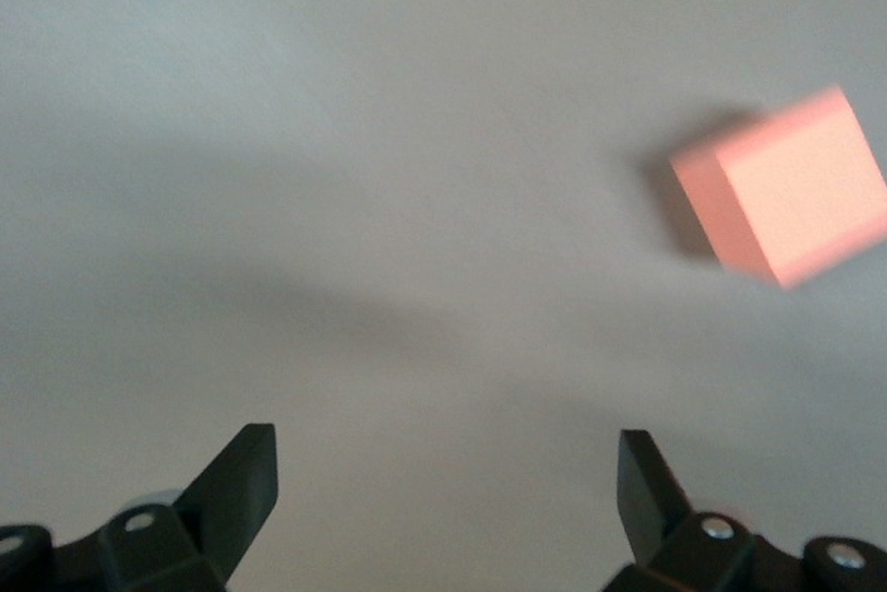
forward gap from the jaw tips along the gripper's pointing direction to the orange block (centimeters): 8.6
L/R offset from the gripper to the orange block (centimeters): right 13.8
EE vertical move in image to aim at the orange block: up
